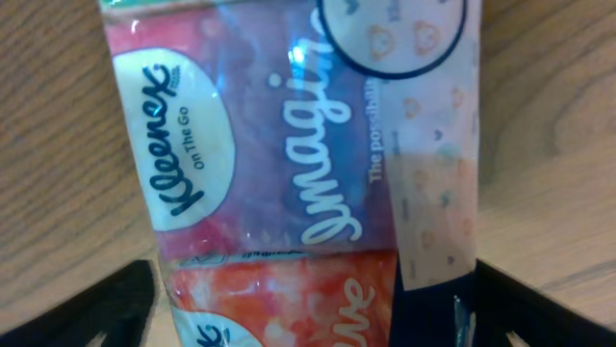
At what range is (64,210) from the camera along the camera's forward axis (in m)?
0.130

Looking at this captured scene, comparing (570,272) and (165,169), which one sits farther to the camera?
(570,272)

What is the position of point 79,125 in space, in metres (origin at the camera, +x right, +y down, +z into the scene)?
(-0.088, -0.018, 0.121)

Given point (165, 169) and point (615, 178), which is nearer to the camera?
point (165, 169)

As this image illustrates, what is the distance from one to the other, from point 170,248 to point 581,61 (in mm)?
135

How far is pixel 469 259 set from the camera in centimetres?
6.5

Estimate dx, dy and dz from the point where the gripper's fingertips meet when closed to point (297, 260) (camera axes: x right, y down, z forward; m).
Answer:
(-0.001, -0.017, -0.033)

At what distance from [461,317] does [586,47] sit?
0.098 metres

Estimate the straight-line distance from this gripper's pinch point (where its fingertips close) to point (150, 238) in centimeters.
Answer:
7.3

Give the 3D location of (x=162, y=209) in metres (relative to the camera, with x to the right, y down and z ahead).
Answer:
(-0.029, 0.008, 0.063)

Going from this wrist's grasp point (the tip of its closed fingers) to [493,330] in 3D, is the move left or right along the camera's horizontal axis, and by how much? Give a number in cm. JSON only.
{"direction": "right", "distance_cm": 4.8}

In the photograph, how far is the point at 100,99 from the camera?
118mm

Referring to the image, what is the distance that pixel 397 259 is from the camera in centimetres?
6.2

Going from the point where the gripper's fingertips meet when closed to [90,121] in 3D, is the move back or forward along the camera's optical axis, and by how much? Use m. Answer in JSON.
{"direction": "forward", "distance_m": 0.025}

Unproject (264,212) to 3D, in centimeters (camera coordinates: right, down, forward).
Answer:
(-0.8, 0.8, 6.0)

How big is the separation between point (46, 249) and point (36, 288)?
22 millimetres

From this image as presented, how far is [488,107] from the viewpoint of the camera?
0.107m

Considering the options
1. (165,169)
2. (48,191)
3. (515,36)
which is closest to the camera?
(165,169)

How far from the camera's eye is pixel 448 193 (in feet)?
0.197

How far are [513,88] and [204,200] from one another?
10.6 cm

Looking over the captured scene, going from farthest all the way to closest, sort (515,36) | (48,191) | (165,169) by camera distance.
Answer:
(48,191), (515,36), (165,169)

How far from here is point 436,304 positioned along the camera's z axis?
6.4 cm

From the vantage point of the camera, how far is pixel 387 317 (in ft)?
0.210

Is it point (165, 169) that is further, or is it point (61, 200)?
point (61, 200)

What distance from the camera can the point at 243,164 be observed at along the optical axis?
58 mm

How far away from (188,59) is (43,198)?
0.119 meters

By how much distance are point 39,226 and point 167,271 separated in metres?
0.107
